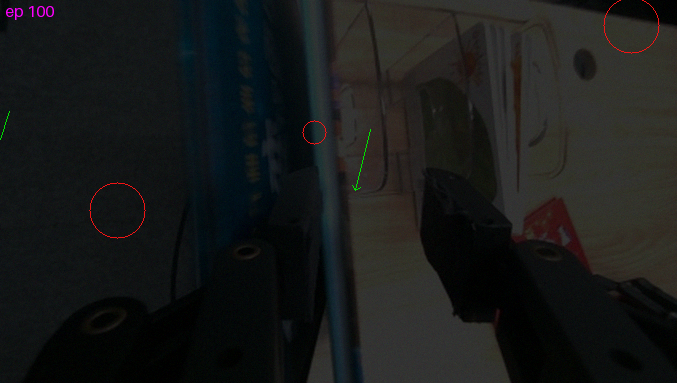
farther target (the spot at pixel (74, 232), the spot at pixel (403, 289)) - The spot at pixel (74, 232)
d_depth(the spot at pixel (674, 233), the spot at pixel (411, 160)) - 167 mm
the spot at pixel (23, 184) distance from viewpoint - 800 mm
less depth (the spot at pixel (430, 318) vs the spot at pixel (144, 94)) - The spot at pixel (430, 318)
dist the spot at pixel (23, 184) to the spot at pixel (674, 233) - 1307 mm
